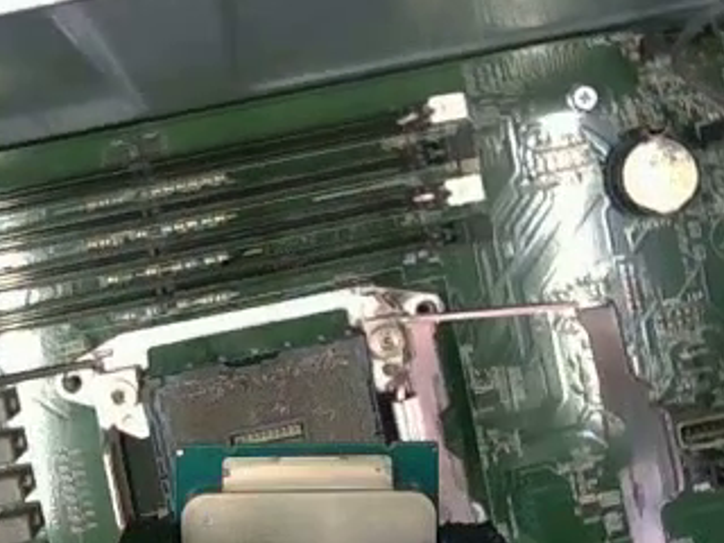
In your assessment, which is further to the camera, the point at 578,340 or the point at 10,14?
the point at 578,340

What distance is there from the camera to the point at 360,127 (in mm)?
234

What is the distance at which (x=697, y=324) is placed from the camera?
25.3 centimetres

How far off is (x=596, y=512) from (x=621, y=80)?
0.116m

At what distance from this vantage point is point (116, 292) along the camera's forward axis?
0.230 m

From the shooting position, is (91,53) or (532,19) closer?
(91,53)

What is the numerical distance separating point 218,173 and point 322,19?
75 mm

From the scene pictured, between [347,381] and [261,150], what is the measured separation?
6.4cm

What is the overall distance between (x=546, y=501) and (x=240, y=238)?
0.352ft

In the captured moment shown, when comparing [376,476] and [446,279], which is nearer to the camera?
[376,476]

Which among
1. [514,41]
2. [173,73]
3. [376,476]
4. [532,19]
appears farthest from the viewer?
[514,41]

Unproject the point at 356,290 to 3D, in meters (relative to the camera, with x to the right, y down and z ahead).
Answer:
(-0.002, 0.005, 0.236)

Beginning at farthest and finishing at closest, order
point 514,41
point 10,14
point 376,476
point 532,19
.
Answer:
point 514,41 > point 532,19 > point 376,476 > point 10,14

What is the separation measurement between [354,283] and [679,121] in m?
0.099

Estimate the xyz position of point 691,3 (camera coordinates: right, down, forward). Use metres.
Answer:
(0.084, -0.069, 0.237)

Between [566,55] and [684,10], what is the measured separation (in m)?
0.032

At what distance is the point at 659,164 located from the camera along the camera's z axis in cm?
24.3

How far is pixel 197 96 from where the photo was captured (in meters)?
0.214

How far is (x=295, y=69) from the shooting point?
214 mm

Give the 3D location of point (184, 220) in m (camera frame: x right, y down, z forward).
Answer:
(-0.047, -0.013, 0.231)

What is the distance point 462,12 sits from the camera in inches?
7.46

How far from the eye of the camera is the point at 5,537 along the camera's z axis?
8.81 inches

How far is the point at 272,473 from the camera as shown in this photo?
0.490 ft
